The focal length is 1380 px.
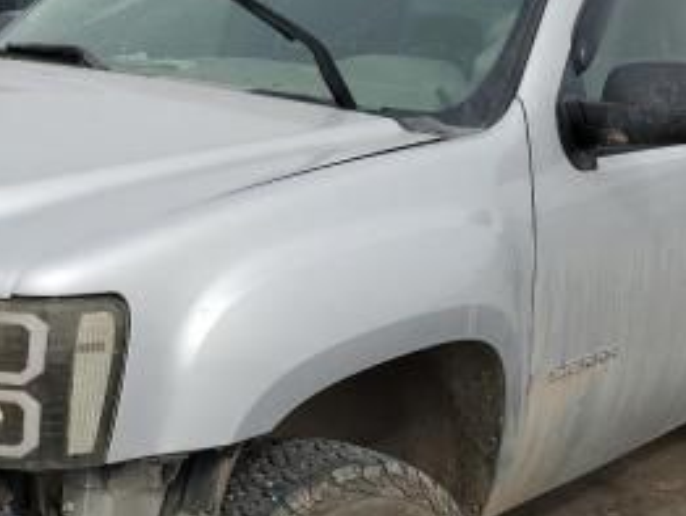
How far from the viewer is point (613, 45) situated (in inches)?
139

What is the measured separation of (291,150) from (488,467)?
87 cm

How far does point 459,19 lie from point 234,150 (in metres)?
0.93

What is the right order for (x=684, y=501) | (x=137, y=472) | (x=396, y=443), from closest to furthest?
(x=137, y=472), (x=396, y=443), (x=684, y=501)

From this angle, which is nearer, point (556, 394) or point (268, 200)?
point (268, 200)

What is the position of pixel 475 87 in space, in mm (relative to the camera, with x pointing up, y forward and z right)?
(366, 3068, 283)

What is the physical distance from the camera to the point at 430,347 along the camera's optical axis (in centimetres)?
266

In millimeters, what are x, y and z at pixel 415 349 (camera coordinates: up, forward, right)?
(-172, 2598, 133)

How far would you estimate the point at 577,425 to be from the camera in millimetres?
3312

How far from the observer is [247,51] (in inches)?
131

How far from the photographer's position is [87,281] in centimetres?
204

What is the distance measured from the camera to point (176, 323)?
2.12 m

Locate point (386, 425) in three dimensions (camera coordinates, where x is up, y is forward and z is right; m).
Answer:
(-0.37, 3.02, 0.09)

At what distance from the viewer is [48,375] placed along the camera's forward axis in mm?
2011

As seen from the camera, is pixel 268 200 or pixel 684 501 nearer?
pixel 268 200

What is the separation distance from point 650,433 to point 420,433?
1.10m

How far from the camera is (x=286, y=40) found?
3281 millimetres

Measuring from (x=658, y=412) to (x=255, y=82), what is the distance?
1.44 metres

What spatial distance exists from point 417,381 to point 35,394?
112cm

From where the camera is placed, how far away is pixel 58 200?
2214 mm

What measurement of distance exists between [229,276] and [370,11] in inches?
52.0

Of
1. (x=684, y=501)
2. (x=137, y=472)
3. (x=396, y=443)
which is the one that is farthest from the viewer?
(x=684, y=501)
